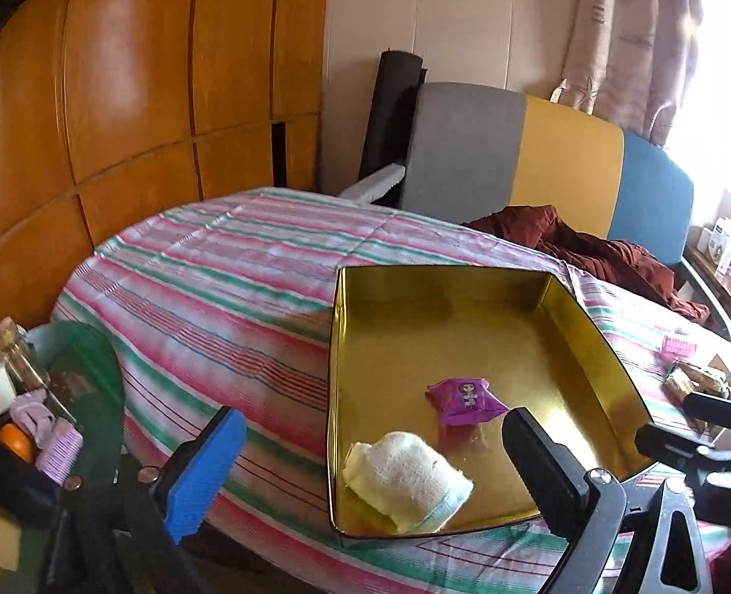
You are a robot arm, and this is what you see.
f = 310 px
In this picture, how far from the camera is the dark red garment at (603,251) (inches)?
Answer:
22 inches
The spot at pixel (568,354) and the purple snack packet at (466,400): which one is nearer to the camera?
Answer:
the purple snack packet at (466,400)
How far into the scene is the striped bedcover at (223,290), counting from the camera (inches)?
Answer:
16 inches
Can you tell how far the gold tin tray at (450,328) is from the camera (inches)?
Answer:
14 inches
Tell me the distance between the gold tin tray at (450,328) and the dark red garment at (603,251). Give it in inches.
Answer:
20 inches
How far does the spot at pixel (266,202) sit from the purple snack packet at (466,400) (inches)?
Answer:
24 inches
